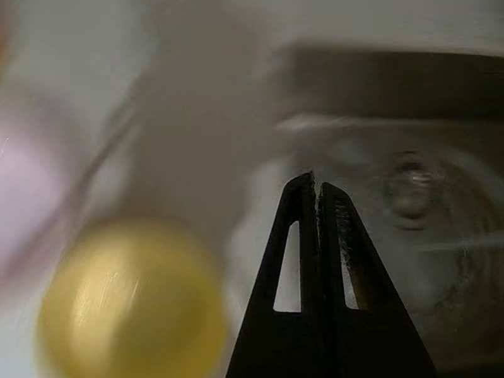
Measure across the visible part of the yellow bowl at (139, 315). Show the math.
Real size ≈ 14.2 cm
Edge pixels: (62, 258), (211, 369)
Apparent size = √((211 - 62)² + (369 - 258)²) = 186 px
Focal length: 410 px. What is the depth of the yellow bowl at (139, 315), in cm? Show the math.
Distance = focal length · real size / apparent size = 410 · 14.2 / 186 = 31.3 cm
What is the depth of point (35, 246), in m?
0.302
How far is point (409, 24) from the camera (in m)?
0.401
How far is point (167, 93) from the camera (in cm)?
33.8
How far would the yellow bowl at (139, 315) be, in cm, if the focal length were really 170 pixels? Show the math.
Distance = focal length · real size / apparent size = 170 · 14.2 / 186 = 13.0 cm
